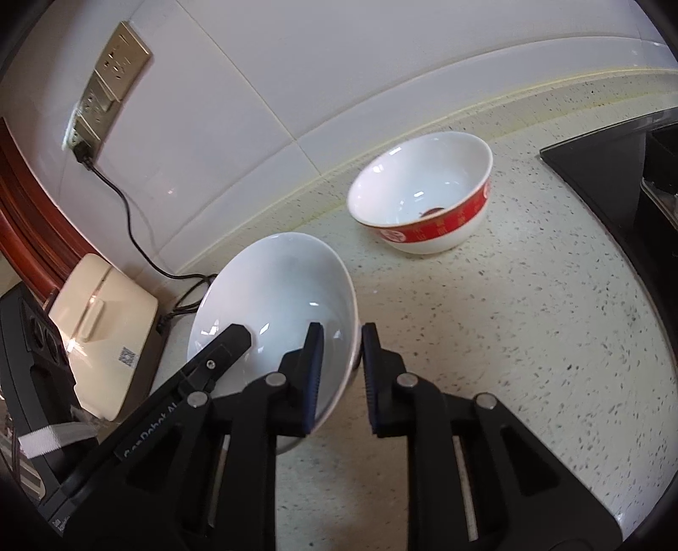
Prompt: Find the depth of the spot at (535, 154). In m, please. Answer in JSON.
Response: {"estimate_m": 0.182}

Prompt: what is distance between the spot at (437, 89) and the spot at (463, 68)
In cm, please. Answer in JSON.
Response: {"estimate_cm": 4.0}

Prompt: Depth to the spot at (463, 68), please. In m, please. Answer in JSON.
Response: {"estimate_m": 0.188}

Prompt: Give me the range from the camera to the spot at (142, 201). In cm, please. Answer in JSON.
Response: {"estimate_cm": 32.6}

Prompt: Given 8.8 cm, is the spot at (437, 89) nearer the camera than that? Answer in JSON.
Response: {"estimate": false}

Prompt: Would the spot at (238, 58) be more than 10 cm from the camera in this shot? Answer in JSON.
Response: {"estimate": true}

